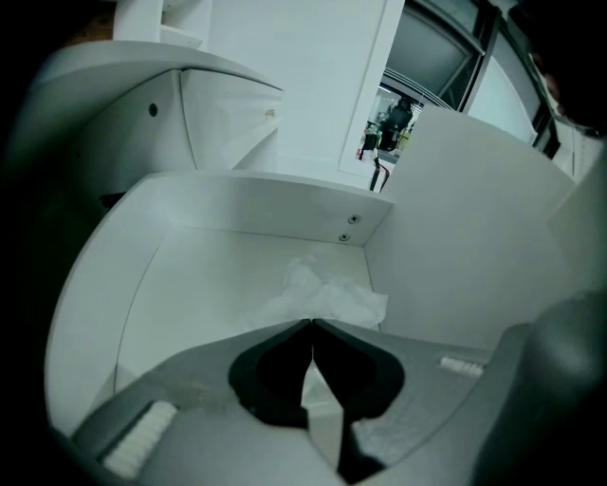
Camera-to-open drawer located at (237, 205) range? 14.4 centimetres
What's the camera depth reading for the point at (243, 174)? 12.4 centimetres
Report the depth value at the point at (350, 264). 17.6 centimetres
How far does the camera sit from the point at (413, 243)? 11.0 centimetres
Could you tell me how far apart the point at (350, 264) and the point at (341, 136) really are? 99.1 centimetres
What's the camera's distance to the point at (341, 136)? 80.1 centimetres
